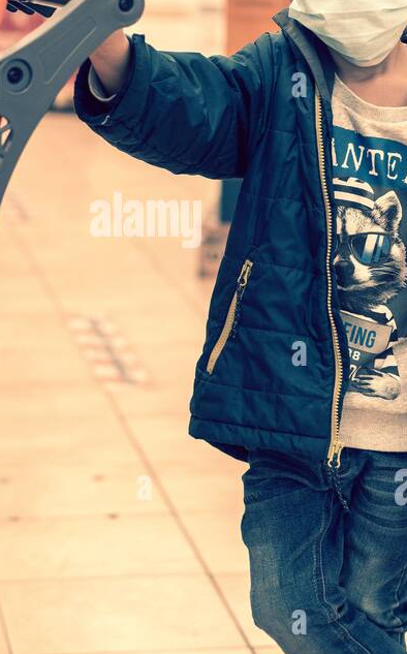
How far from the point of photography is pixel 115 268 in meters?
6.42

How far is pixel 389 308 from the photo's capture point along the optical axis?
2190 millimetres

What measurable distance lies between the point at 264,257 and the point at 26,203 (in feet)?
18.2

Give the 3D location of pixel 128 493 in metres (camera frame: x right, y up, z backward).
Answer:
(-0.16, -0.37, -3.98)

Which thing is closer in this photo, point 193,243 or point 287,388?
point 287,388

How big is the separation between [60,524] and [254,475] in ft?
5.18

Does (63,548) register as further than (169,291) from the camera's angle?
No

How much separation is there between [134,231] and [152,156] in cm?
496

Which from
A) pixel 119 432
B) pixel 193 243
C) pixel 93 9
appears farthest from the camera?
pixel 193 243

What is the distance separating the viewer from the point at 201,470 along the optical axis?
4151mm

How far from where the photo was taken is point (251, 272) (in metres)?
2.18

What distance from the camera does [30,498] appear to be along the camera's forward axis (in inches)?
155

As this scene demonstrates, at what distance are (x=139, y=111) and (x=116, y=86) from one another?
0.13 feet

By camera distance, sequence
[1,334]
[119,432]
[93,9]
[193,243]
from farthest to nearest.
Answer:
1. [193,243]
2. [1,334]
3. [119,432]
4. [93,9]

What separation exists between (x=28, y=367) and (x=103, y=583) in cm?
167

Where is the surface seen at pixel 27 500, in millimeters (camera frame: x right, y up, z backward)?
(-382, -376, -3926)

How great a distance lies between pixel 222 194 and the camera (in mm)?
6365

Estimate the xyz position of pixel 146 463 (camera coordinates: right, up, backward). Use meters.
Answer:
(-0.13, -0.32, -4.21)

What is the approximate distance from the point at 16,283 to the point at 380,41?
4.08 metres

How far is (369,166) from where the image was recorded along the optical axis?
216 cm

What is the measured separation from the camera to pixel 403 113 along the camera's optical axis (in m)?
2.19

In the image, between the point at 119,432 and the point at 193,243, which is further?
the point at 193,243

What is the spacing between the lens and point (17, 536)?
3701mm
